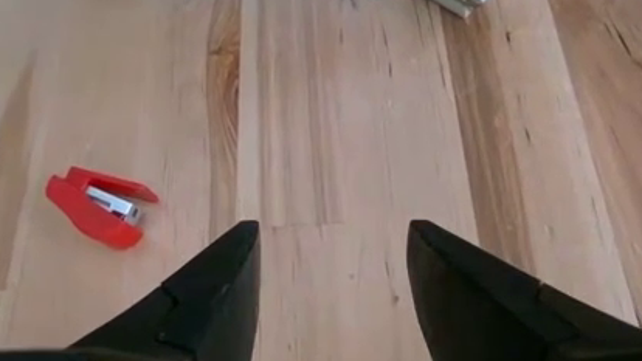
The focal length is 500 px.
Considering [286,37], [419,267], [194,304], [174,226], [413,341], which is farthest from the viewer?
[286,37]

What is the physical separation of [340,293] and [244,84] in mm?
97

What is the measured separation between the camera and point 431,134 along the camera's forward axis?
19.5 cm

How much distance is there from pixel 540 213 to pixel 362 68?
0.288 feet

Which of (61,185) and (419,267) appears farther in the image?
(61,185)

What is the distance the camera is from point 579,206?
0.588 feet

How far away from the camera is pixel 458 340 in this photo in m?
0.084

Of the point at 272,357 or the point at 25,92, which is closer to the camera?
the point at 272,357

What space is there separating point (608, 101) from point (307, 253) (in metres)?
0.125

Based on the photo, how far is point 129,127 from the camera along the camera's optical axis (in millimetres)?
213

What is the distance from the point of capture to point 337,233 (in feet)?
0.612

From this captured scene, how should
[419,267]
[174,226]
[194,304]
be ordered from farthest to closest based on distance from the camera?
[174,226] > [419,267] > [194,304]

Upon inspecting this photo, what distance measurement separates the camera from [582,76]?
0.642 ft

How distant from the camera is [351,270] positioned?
0.594ft

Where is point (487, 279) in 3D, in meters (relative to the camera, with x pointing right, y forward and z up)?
(0.025, 0.078, -0.015)

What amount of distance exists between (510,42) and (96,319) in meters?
0.194

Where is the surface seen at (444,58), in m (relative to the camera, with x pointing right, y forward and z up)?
(0.050, 0.206, 0.050)

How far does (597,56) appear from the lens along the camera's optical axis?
0.650ft

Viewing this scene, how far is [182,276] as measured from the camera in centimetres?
7.8

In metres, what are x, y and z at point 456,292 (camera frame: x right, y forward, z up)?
(0.022, 0.083, -0.018)

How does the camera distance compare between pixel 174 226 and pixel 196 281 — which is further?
pixel 174 226

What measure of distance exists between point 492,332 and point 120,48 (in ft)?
0.701

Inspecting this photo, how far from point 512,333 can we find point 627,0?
0.632 ft
